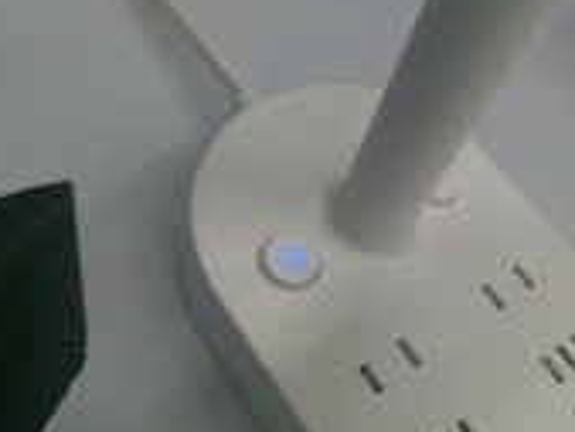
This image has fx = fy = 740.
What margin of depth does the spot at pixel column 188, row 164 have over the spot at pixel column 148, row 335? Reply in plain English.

Depth-wise, the spot at pixel column 188, row 164 exceeds the spot at pixel column 148, row 335 by 0.032 m.

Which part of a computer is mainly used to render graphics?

The graphics card (GPU)

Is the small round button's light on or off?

It is on

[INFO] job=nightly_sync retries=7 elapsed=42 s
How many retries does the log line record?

The log line records 7 retries.

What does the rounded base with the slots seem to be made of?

It seems to be made of plastic.

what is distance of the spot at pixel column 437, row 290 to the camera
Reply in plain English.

The estimated depth of the spot at pixel column 437, row 290 from the camera is 0.199 m.

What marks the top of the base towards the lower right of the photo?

There are pairs of narrow dark slots cut into it.

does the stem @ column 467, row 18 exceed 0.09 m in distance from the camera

yes

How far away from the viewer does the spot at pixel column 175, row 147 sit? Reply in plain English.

Seen from the camera, the spot at pixel column 175, row 147 lies at a depth of 0.245 m.

